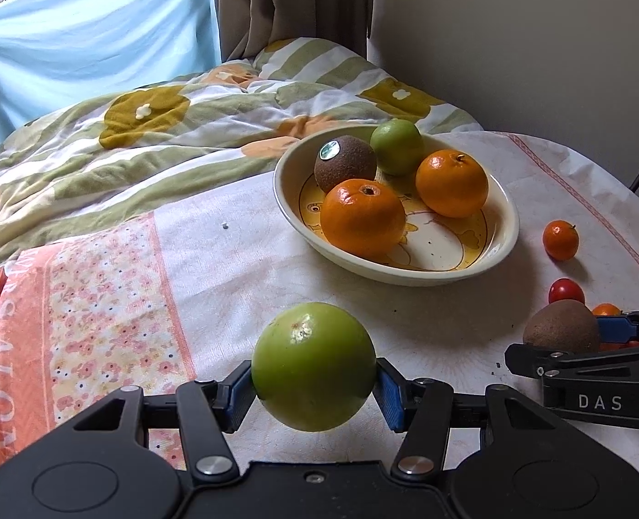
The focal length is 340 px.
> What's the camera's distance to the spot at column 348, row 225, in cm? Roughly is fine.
21 cm
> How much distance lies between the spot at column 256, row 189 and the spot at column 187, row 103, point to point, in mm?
592 mm
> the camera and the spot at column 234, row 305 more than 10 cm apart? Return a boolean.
true
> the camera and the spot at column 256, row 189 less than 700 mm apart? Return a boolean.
true
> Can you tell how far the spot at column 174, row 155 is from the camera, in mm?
652 mm
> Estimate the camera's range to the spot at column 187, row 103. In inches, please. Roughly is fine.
28 in
